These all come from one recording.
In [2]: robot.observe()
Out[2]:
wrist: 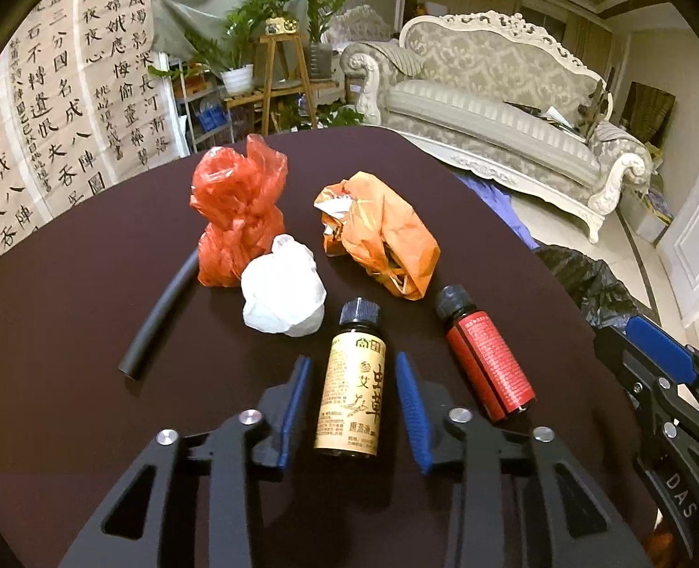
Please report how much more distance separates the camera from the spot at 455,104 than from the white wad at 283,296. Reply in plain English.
My estimate is 1080 millimeters.
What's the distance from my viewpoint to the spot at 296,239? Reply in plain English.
Looks like 181 millimeters.
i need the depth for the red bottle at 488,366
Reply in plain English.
That's 108 millimeters.
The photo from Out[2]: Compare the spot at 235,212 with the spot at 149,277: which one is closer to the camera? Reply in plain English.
The spot at 235,212, it seems.
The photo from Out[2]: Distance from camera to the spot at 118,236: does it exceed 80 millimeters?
yes
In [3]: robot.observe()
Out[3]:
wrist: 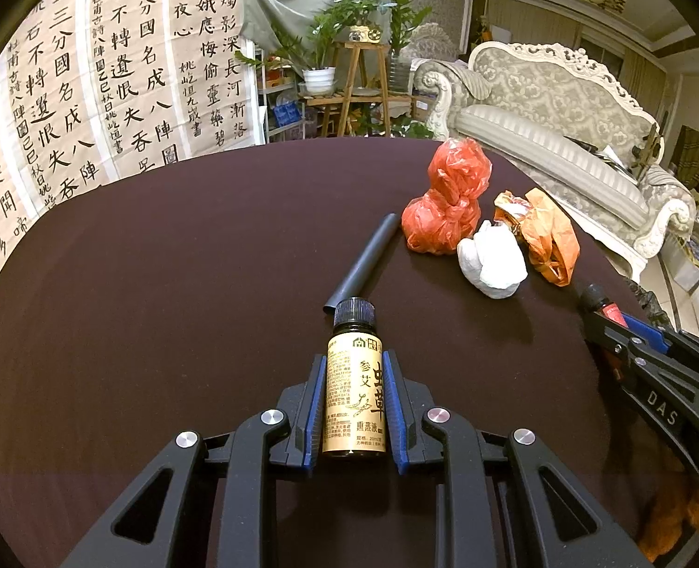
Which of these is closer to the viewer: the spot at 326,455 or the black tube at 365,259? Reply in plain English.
Looks like the spot at 326,455.
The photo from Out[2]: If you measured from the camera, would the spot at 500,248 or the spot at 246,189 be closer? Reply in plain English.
The spot at 246,189 is the nearer one.
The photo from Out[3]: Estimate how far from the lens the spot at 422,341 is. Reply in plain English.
Around 140 millimeters.
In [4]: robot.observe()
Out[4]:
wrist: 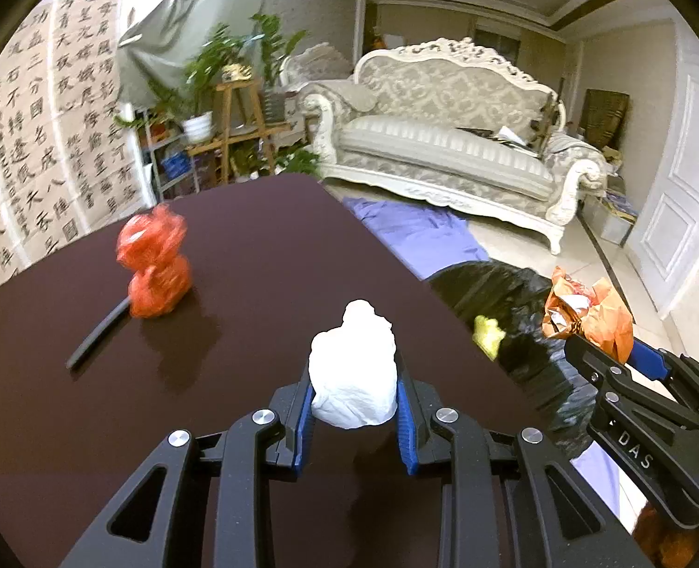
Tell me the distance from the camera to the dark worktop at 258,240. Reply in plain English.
I'd say 261 millimeters.
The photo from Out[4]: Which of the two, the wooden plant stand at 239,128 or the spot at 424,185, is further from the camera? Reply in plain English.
The spot at 424,185 is further away.
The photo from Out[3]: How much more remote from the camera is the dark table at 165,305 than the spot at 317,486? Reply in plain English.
It's 56 millimeters farther away.
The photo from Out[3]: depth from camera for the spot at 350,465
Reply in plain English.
Roughly 99 millimeters.
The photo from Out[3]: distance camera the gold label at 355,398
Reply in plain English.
Somewhere near 98 millimeters.
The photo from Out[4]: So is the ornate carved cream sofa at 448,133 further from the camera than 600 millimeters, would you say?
yes
